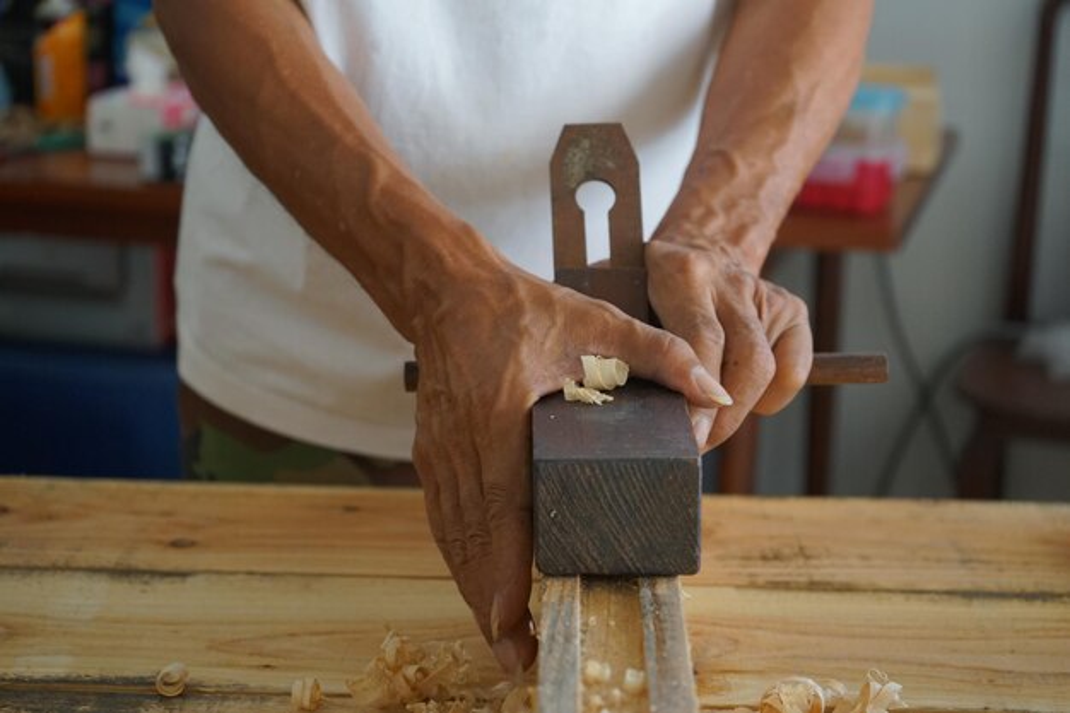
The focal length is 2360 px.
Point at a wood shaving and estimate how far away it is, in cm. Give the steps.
Location: (597, 380)
Edge pixels: (564, 399), (624, 363)
Size in the image = √((624 - 564)² + (399 - 363)²) = 70 px
True size ≈ 2.9 cm
Depth = focal length × true size / size in the image = 2360 × 2.9 / 70 = 97.8 cm
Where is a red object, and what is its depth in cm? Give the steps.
Location: (852, 192)
Edge pixels: (795, 202), (894, 182)
Size in the image = √((894 - 795)² + (202 - 182)²) = 101 px
True size ≈ 8.2 cm
Depth = focal length × true size / size in the image = 2360 × 8.2 / 101 = 191.6 cm
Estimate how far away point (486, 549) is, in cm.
96.9
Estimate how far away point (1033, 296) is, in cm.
242.5
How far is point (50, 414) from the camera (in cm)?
213.3
